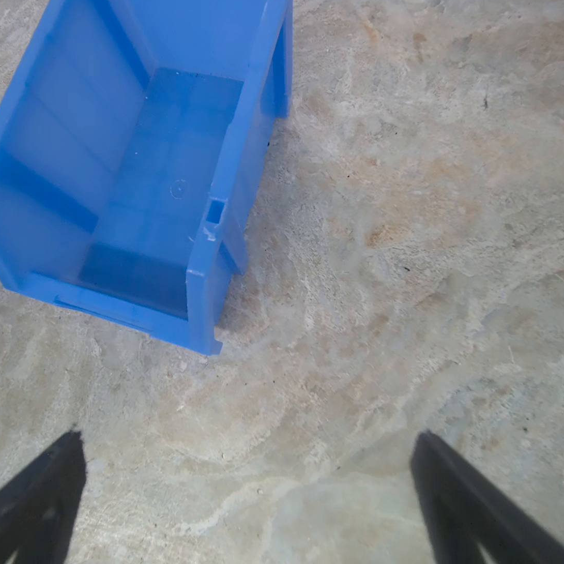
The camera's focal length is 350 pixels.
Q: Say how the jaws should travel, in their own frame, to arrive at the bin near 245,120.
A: 9 mm left, 64 mm up, 135 mm forward
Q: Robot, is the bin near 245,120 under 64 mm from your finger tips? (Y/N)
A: N
